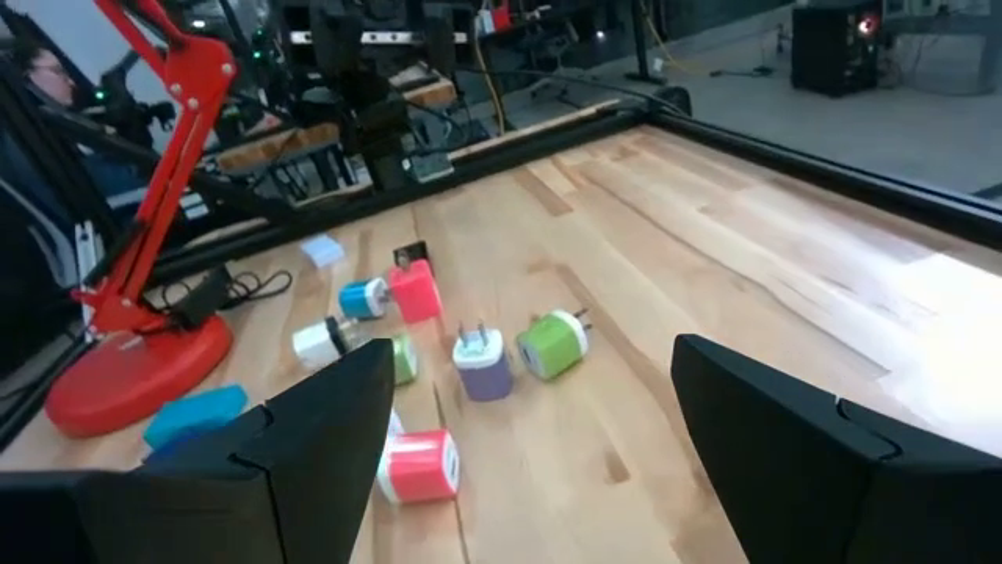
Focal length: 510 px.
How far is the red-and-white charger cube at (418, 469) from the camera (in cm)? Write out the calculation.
True span ≈ 3.3 cm
Edge pixels: (415, 433), (421, 500)
Span in the image = sqrt((421 - 415)^2 + (500 - 433)^2) = 67 px
Distance from the camera = focal length * true span / span in the image = 510 * 3.3 / 67 = 25.1 cm
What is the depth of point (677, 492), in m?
0.23
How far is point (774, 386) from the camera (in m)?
0.08
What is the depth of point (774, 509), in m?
0.08
